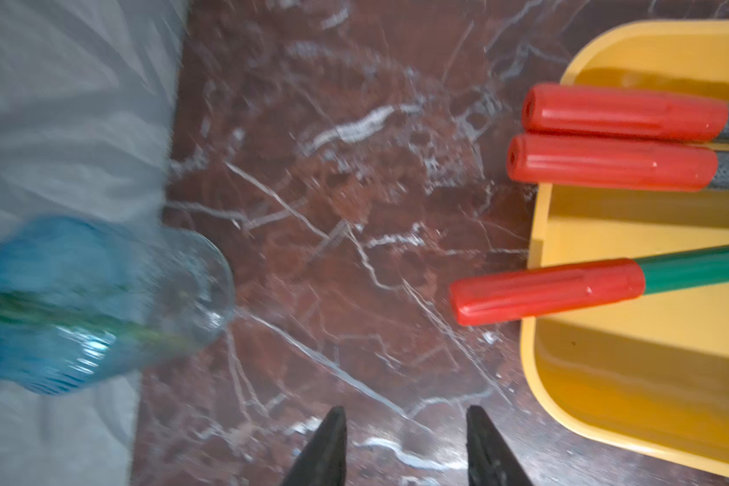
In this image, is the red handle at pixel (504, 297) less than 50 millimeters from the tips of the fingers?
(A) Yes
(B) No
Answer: (B)
